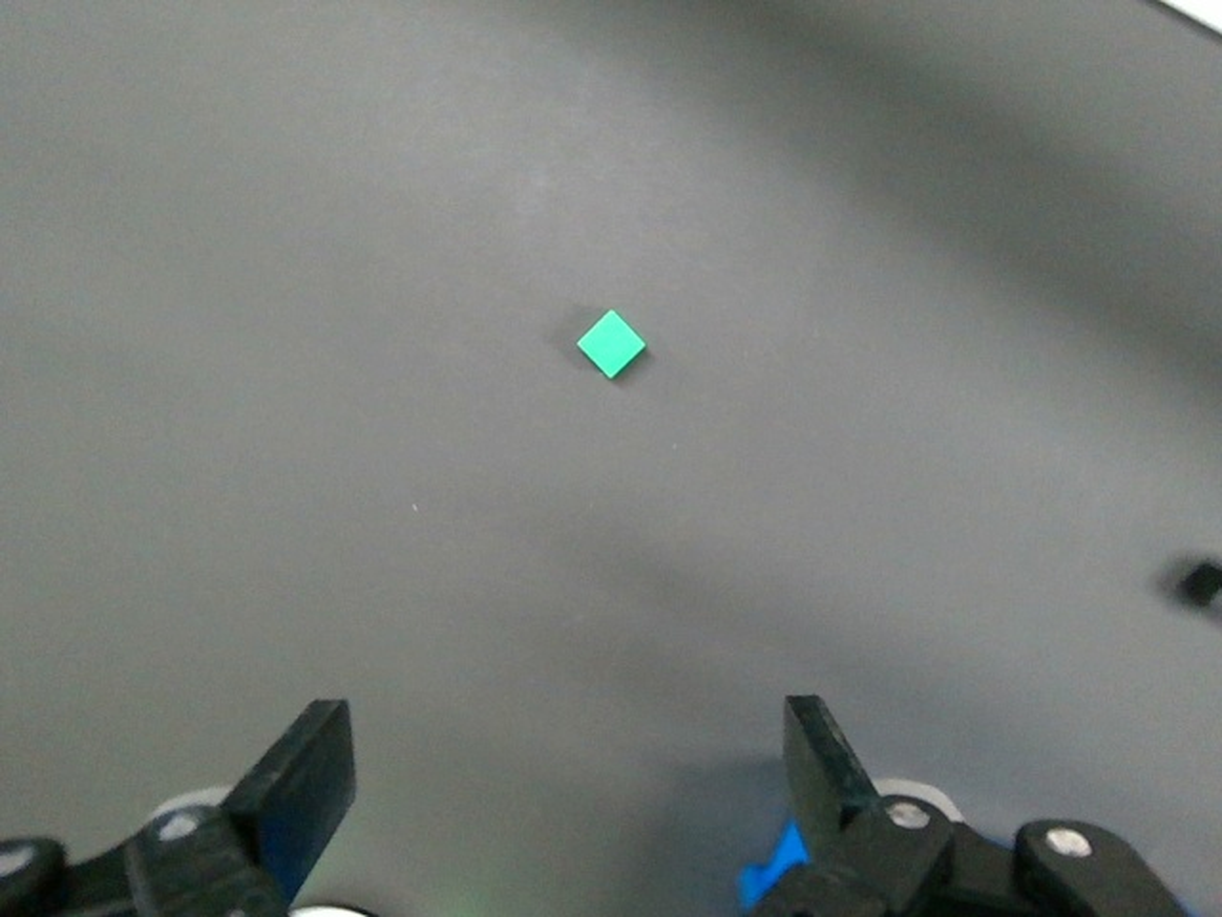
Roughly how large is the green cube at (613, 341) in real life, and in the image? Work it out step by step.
Physical size ≈ 3.5 cm
Opposite edges: (593, 362), (628, 327)
Size in the image = √((628 - 593)² + (362 - 327)²) = 49 px
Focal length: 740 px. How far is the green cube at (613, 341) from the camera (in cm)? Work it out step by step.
Distance from the camera = focal length · physical size / size in the image = 740 · 3.5 / 49 = 52.9 cm
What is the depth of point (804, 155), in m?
0.53
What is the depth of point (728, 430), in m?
0.57
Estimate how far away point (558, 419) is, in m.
0.58
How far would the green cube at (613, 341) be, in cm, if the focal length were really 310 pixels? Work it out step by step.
Distance from the camera = focal length · physical size / size in the image = 310 · 3.5 / 49 = 22.1 cm
